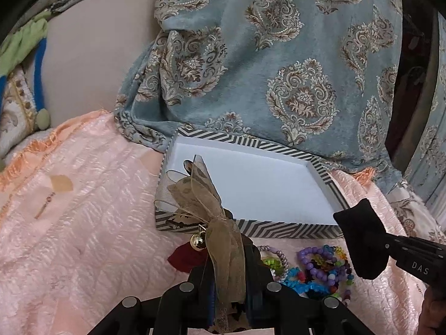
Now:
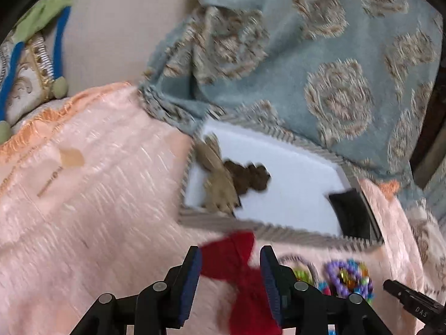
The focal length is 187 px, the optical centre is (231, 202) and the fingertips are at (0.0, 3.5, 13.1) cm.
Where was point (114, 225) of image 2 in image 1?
[102, 234]
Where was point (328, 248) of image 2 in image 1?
[300, 238]
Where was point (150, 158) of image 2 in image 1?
[129, 177]
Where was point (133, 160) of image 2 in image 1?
[114, 180]
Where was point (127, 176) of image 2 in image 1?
[111, 194]
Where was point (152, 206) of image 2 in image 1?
[133, 216]
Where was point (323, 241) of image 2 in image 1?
[294, 231]
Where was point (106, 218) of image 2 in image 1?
[96, 229]
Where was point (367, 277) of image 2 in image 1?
[343, 260]
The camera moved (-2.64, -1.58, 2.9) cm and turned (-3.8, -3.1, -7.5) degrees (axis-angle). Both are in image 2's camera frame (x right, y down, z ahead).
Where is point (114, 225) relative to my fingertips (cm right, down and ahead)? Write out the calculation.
Match in image 1: (102, 234)
Lens distortion: noticeable, but triangulation still works here
With the camera's turn undone = (102, 234) rotated by (3.8, 3.1, 7.5) degrees = (115, 205)
Parallax in y = 205 − 225 = -20 px
Pixels from centre = 205 − 202 = 3 px
Depth = (focal length × move down − pixels from centre × move ahead) ÷ parallax = (187 × (-1.58) − 3 × 2.9) ÷ (-20) = (-295.46 − 8.7) ÷ (-20) = -304.16 ÷ (-20) = 15.2 cm
Right of the camera ≈ -11.1 cm
Down from the camera ≈ 2.2 cm
From the fingertips = (right, down, depth) − fingertips = (-11.1, 2.2, 15.2) − (0.0, 3.5, 13.1) = (-11.1, -1.3, 2.1) cm
Would closing now pinch that exact spot? no
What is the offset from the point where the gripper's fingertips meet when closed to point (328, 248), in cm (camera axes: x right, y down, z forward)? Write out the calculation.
Match in image 1: (300, 238)
Lens distortion: too large to triangulate
Estimated depth ≈ 23.3 cm
Right of the camera ≈ 13.8 cm
Down from the camera ≈ 6.6 cm
From the fingertips = (right, down, depth) − fingertips = (13.8, 6.6, 23.3) − (0.0, 3.5, 13.1) = (13.8, 3.1, 10.2) cm
Would closing now pinch that exact spot? no
